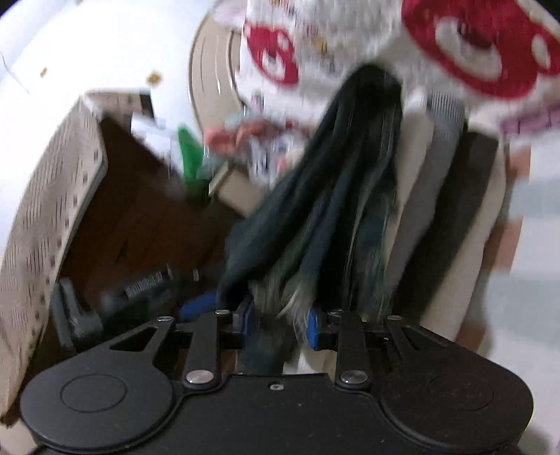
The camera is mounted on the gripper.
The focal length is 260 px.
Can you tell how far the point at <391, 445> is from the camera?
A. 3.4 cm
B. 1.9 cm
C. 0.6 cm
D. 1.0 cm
A.
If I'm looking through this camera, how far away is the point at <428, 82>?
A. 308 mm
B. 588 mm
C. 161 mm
A.
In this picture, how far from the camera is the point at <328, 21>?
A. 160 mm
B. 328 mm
B.
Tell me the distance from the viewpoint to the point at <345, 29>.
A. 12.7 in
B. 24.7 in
A.
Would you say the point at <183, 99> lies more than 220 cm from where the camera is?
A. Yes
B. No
B.
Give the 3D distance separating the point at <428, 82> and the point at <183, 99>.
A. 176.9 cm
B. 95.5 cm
B.
